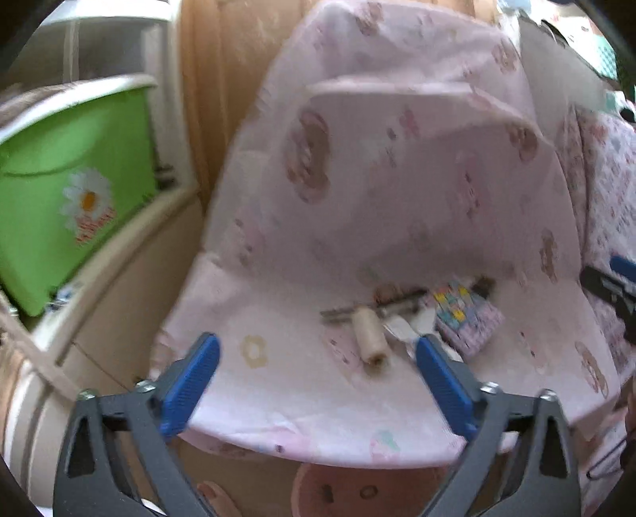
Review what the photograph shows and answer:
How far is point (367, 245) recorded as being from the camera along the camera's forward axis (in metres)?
0.267

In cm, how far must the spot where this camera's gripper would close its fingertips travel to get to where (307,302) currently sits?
11.4

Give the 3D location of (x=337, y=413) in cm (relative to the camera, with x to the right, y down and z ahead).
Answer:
(1.6, 11.0, 15.8)

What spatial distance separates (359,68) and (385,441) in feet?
1.607

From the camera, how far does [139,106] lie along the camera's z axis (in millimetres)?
297

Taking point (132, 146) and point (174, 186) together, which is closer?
point (132, 146)

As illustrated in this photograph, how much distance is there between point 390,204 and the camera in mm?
237

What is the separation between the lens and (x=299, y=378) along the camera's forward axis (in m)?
0.182

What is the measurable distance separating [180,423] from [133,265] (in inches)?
15.14

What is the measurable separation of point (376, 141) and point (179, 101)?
44.2 centimetres

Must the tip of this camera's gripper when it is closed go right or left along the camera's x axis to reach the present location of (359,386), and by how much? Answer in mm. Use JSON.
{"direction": "right", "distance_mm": 34}

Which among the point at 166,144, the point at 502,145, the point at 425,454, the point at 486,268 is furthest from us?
the point at 166,144

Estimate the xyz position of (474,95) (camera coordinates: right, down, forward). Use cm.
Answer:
(15.1, -16.3, 15.5)

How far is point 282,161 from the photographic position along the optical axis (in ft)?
0.757

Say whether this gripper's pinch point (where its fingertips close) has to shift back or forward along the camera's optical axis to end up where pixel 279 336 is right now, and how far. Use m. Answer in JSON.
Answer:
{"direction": "forward", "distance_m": 0.083}

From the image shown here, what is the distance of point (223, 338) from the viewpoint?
207mm

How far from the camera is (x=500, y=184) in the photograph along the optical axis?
0.201m

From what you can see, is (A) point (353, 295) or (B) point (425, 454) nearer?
(B) point (425, 454)

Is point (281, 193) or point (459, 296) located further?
point (281, 193)

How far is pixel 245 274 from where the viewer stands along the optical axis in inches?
10.08

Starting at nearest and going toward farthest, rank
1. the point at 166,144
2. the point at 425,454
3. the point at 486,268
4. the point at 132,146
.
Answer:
1. the point at 425,454
2. the point at 486,268
3. the point at 132,146
4. the point at 166,144

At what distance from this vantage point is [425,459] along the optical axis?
121 millimetres

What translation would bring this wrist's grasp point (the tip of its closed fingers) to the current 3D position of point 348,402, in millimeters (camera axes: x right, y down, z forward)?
(24, 70, 34)

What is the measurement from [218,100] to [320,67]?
1.164 ft

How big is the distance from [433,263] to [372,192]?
11.4 cm

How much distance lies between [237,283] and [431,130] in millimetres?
241

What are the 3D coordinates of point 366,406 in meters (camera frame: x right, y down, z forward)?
(0.038, 0.107, 0.161)
